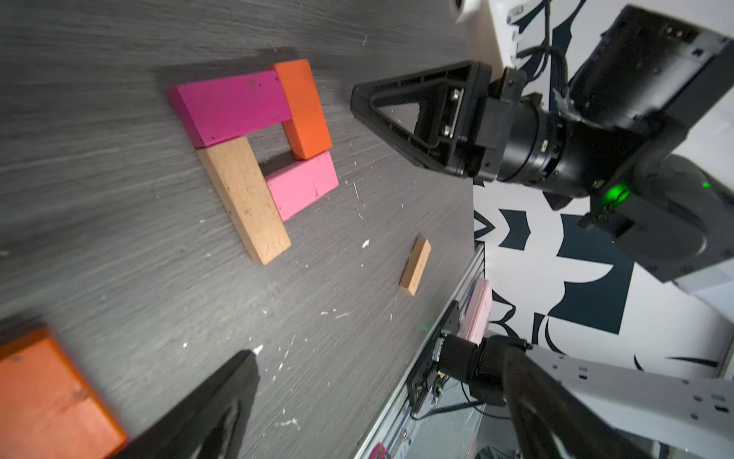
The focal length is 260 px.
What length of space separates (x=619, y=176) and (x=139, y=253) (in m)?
0.294

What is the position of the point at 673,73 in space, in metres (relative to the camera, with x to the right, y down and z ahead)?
(0.171, -0.078, 0.146)

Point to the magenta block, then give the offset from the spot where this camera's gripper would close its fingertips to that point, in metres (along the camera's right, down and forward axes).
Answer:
[234, 107], offset (-0.080, -0.111, 0.052)

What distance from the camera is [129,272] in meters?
0.128

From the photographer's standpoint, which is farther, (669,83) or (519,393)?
(669,83)

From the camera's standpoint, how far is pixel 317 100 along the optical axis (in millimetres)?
194

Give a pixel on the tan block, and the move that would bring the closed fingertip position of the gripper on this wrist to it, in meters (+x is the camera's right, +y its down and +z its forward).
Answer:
(246,199), offset (-0.079, -0.063, 0.062)

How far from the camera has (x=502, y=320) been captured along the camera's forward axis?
0.727 m

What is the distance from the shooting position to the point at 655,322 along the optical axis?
1.715 ft

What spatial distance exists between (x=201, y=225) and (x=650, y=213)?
11.21 inches

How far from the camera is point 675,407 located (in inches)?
10.40

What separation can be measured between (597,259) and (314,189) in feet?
2.068

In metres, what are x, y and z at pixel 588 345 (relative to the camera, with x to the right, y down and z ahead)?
(0.515, 0.282, 0.615)

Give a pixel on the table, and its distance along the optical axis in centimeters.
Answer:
[119,258], 12.4 centimeters

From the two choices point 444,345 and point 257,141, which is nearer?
point 257,141

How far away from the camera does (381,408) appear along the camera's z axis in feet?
1.112

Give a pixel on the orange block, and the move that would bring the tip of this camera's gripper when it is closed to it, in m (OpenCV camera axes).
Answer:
[304, 107], offset (-0.051, -0.127, 0.091)

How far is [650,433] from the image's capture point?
28.3cm

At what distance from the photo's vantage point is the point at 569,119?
18.5 centimetres

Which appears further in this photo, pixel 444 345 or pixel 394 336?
pixel 444 345

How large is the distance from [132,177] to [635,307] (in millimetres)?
802
